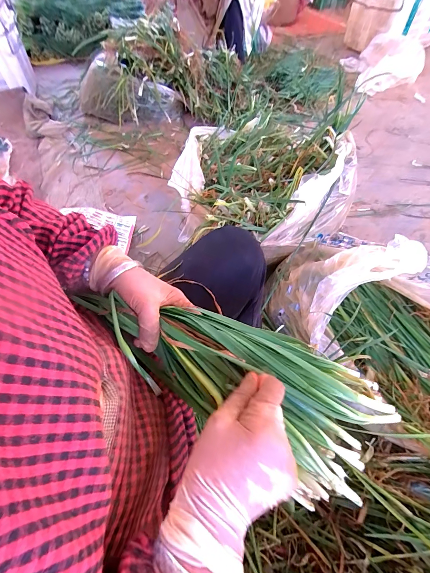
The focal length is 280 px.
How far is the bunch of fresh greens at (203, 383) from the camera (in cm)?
32.1
